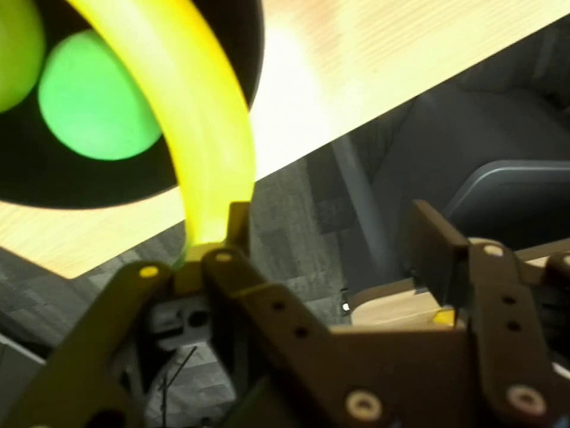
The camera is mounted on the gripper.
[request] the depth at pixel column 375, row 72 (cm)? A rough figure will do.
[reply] 27 cm
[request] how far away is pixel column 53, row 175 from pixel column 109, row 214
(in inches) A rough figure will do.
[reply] 4 in
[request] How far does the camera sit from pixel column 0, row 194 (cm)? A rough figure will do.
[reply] 21 cm
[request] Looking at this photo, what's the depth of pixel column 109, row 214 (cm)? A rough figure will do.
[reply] 32 cm
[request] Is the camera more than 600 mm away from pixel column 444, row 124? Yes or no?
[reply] Yes
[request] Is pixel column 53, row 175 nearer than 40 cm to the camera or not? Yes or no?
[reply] Yes
